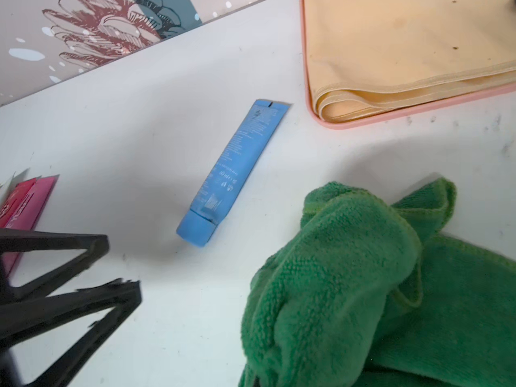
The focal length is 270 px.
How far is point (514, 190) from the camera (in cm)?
17.7
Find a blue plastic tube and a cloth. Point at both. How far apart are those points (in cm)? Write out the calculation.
Blue plastic tube: pixel (214, 200), depth ≈ 23.7 cm
Cloth: pixel (433, 340), depth ≈ 14.6 cm
Difference across the image ≈ 15.0 cm
Depth difference = 23.7 - 14.6 = 9.1 cm
Straight-line distance = √(difference across the image² + depth difference²) = √(15.0² + 9.1²) = 17.5 cm
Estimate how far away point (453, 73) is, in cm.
21.6
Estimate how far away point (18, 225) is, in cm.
35.2
